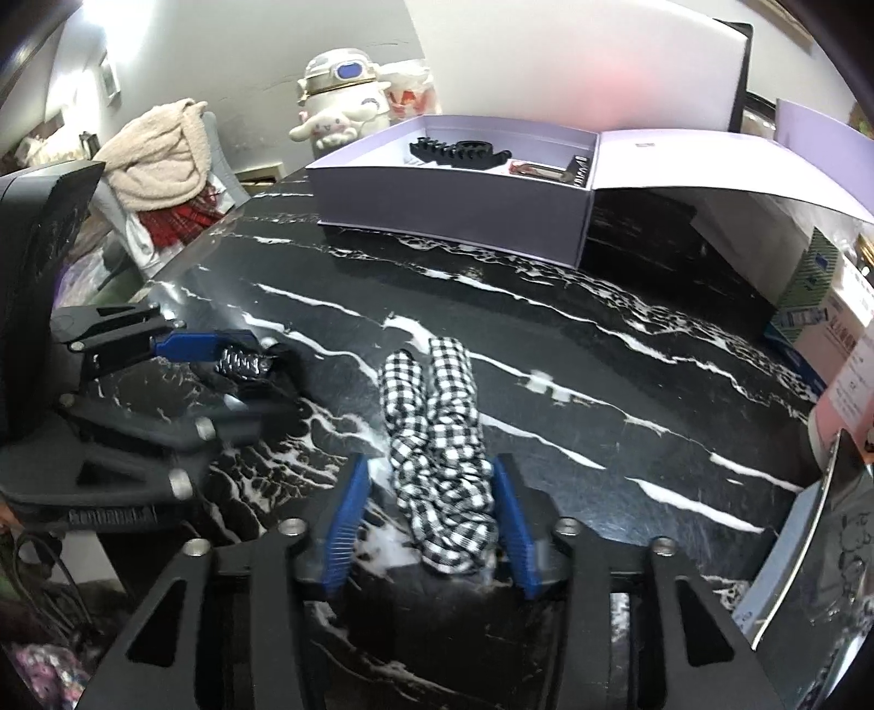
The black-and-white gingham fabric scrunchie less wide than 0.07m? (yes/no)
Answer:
yes
